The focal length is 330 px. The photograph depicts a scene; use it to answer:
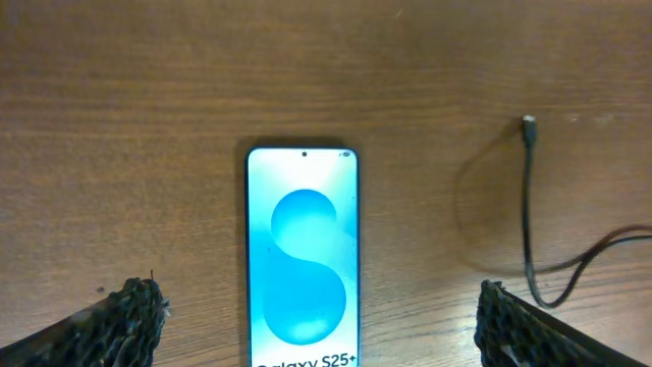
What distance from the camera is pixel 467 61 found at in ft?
0.859

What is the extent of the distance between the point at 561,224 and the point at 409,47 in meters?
0.206

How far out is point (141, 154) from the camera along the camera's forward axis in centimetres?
20.0

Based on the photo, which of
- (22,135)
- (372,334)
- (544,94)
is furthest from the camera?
(544,94)

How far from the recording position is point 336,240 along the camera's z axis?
226mm

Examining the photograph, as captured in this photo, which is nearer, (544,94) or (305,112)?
(305,112)

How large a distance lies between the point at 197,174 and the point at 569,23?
33.8 centimetres

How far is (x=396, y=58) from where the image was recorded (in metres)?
0.245

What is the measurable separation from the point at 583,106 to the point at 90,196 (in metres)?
0.393

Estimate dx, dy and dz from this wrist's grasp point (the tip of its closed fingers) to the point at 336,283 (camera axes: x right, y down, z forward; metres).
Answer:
(0.008, 0.034, 0.131)

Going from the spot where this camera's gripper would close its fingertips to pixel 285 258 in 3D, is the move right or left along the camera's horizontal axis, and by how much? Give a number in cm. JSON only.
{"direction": "left", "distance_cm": 2.6}

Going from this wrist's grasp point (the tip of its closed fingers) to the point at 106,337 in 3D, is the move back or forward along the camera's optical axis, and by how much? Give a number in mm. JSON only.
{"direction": "back", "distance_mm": 24}

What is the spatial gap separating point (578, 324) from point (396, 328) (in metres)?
0.184

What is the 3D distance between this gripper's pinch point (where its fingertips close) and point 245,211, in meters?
0.134

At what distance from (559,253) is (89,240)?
1.184 feet

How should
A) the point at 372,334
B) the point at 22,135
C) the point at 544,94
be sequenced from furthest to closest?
the point at 544,94 > the point at 372,334 > the point at 22,135

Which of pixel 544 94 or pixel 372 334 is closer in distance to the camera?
pixel 372 334

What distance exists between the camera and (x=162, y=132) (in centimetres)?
20.3

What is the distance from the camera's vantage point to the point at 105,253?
7.70 inches

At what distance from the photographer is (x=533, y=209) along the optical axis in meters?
0.281

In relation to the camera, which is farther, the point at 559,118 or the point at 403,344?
the point at 559,118

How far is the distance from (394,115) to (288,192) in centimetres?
9.8

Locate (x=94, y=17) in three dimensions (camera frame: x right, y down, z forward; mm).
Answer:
(-137, -98, 192)

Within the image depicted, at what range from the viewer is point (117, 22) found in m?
0.196

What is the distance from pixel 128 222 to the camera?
0.653ft

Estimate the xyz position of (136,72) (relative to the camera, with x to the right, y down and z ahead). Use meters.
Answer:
(-0.116, -0.068, 0.199)

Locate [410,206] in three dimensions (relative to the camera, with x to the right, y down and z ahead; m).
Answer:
(0.063, 0.017, 0.249)
